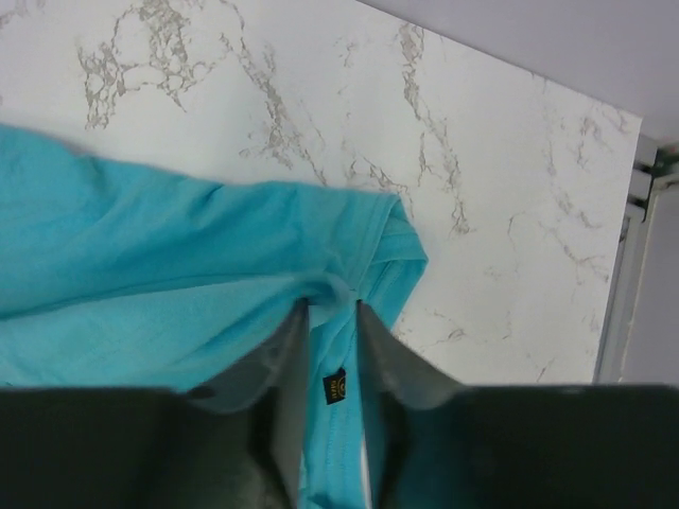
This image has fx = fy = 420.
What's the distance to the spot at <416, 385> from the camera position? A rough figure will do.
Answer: 8 cm
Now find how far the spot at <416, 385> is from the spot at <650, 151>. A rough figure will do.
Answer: 38 cm
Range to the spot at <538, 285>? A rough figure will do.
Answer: 29 cm
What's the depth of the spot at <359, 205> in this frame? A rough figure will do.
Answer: 25 cm
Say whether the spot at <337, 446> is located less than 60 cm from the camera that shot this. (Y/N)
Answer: Y
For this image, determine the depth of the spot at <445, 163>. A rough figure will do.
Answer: 28 cm
